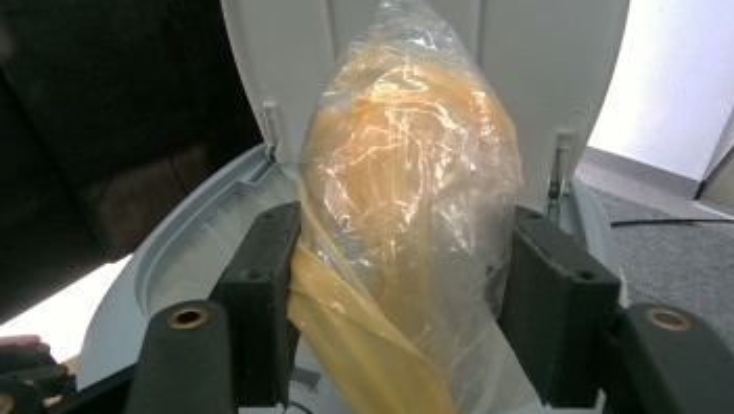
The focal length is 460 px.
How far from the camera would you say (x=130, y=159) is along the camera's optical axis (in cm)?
115.3

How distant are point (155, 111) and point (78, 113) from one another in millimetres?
174

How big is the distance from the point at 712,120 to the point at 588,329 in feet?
5.58

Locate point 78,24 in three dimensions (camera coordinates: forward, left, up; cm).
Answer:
(95.2, 61.3, 38.9)

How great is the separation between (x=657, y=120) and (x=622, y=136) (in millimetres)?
131

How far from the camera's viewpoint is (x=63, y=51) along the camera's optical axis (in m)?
0.96

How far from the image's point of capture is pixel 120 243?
4.037 ft

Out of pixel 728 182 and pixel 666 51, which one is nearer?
pixel 666 51

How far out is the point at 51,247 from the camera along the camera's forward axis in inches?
43.60

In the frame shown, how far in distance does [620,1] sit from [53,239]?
50.66 inches

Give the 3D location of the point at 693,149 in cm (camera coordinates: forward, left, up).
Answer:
(147.3, -104.9, 18.5)

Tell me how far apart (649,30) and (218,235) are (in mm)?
1612

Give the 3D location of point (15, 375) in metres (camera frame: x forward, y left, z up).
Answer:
(0.269, 0.214, -0.102)

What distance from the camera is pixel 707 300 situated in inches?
47.18

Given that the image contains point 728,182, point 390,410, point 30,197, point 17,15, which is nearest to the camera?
point 390,410

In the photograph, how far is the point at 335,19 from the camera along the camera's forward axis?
197 mm

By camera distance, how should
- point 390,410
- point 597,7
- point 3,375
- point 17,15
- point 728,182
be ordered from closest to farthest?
point 390,410
point 597,7
point 3,375
point 17,15
point 728,182

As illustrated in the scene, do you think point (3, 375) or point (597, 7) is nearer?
point (597, 7)

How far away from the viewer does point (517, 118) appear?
0.638 ft

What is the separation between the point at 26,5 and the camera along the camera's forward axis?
88.3 centimetres

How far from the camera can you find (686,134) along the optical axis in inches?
57.79

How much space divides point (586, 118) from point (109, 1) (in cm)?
109.7

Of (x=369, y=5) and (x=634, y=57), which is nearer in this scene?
(x=369, y=5)
